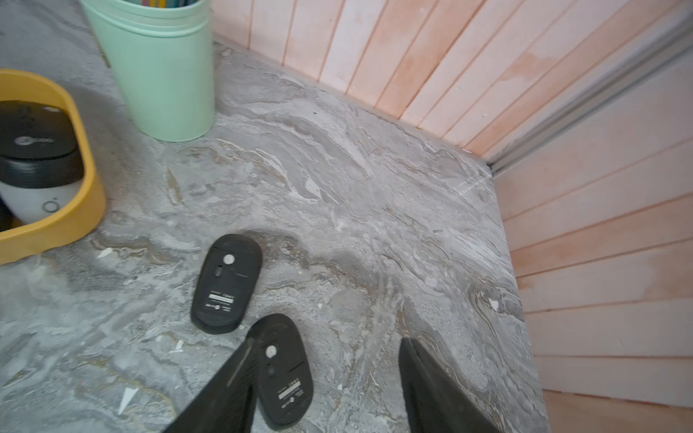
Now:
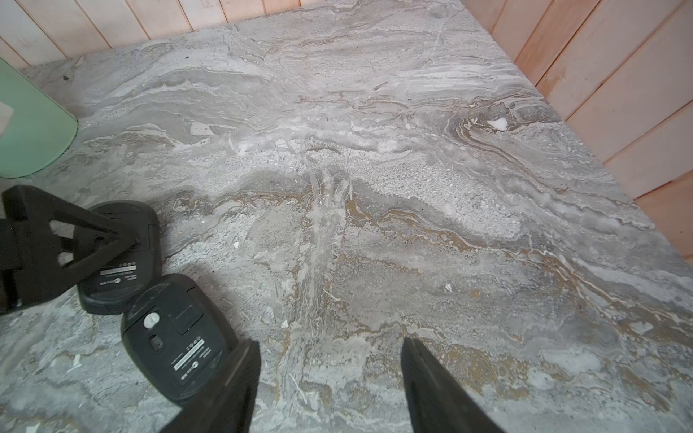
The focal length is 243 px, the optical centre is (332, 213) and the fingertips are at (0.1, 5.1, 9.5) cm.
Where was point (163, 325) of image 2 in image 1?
[277, 359]
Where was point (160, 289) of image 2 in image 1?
[281, 328]
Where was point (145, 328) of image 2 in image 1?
[266, 356]
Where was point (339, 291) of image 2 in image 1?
[378, 378]
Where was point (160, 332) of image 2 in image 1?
[274, 363]
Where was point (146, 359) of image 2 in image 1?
[262, 381]
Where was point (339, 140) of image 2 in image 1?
[403, 259]
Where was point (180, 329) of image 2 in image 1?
[287, 367]
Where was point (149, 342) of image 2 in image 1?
[266, 368]
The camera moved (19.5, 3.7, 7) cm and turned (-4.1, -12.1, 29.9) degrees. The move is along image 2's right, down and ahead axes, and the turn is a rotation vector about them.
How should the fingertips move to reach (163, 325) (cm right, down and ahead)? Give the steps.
Match in image 1: (277, 359)
Lens distortion: small
Without the rotation = (277, 359) rotated by (4.1, 12.1, -29.9) degrees = (401, 333)
Shift in x = 401 - 163 = 238 px
Pixels from centre = 401 - 332 = 69 px
Depth = (focal length * move right - pixels from centre * move ahead) / shift = (243 * 19.5 - 69 * 7) / 238 = (4738.5 - 483) / 238 = 4255.5 / 238 = 17.9 cm
Right of the camera ≈ -12.5 cm
Down from the camera ≈ 7.8 cm
Offset = (right, down, depth) - fingertips = (-12.5, 7.8, 17.9) - (0.1, 5.1, 9.5) = (-12.6, 2.7, 8.4) cm
Between the fingers? no
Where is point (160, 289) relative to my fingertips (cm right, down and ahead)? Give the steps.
Match in image 1: (281, 328)
Lens distortion: small
Without the rotation = (281, 328) rotated by (4.1, 12.1, -29.9) degrees = (389, 305)
Shift in x = 389 - 160 = 229 px
Pixels from centre = 389 - 332 = 57 px
Depth = (focal length * move right - pixels from centre * move ahead) / shift = (243 * 19.5 - 57 * 7) / 229 = (4738.5 - 399) / 229 = 4339.5 / 229 = 18.9 cm
Right of the camera ≈ -13.4 cm
Down from the camera ≈ 5.6 cm
Offset = (right, down, depth) - fingertips = (-13.4, 5.6, 18.9) - (0.1, 5.1, 9.5) = (-13.5, 0.5, 9.4) cm
Between the fingers? no
